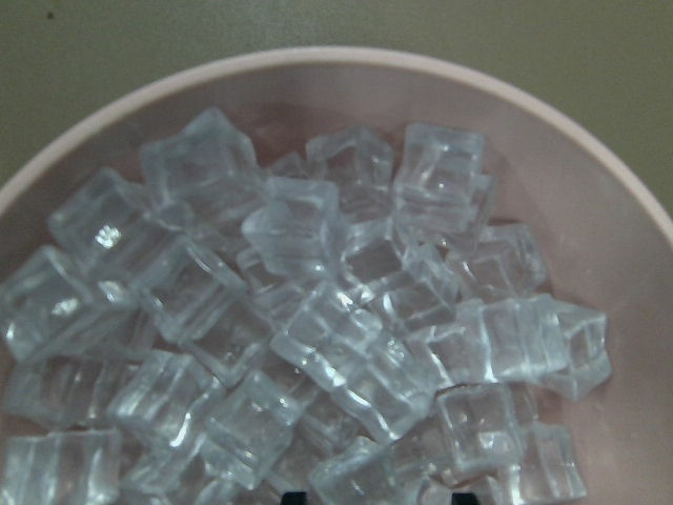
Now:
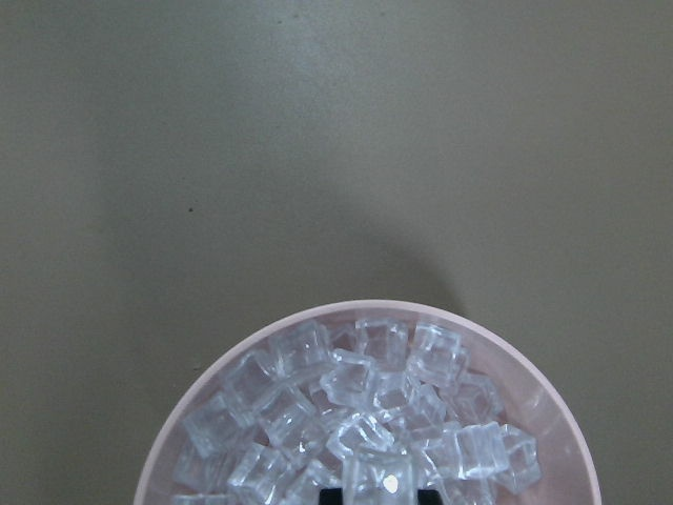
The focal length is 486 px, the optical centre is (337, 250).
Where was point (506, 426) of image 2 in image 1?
[553, 303]
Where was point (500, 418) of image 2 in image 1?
[544, 290]
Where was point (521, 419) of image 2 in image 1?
[578, 286]
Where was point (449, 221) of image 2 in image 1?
[450, 24]
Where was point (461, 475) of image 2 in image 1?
[489, 377]
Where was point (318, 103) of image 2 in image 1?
out of view
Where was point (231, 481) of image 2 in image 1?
[116, 409]
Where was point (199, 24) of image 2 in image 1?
out of view
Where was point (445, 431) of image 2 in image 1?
[462, 312]
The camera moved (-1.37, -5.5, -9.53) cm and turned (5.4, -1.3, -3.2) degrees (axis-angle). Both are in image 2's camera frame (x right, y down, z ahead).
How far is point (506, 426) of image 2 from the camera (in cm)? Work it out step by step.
In image 1: (553, 303)
Lens distortion: small
Corrected for the turn = (553, 303) rotated by (-5.4, 1.3, 3.2) degrees = (565, 363)
Shift in y = 363 - 426 = -63 px
Pixels from centre = 363 - 250 = 113 px
Depth = (focal length * move down - pixels from centre * move ahead) / shift = (486 * (-5.5) - 113 * (-9.53)) / (-63) = (-2673 - (-1076.89)) / (-63) = -1596.11 / (-63) = 25.3 cm
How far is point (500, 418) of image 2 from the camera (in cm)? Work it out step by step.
In image 1: (544, 290)
Lens distortion: small
Corrected for the turn = (544, 290) rotated by (-5.4, 1.3, 3.2) degrees = (556, 349)
Shift in y = 349 - 418 = -69 px
Pixels from centre = 349 - 250 = 99 px
Depth = (focal length * move down - pixels from centre * move ahead) / shift = (486 * (-5.5) - 99 * (-9.53)) / (-69) = (-2673 - (-943.47)) / (-69) = -1729.53 / (-69) = 25.1 cm
